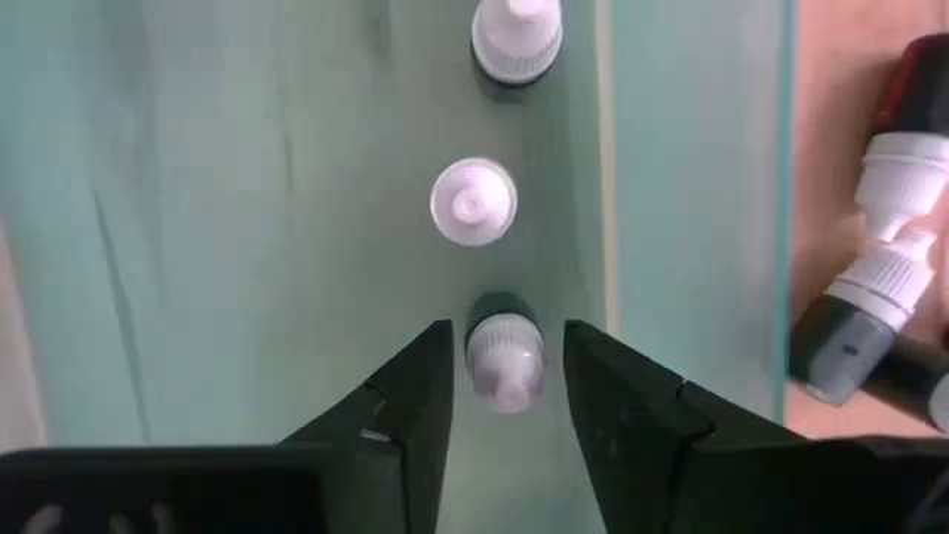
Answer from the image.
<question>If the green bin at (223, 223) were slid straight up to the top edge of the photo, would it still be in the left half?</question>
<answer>Yes.</answer>
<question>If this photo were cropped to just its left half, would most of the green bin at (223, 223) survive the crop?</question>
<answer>Yes.</answer>
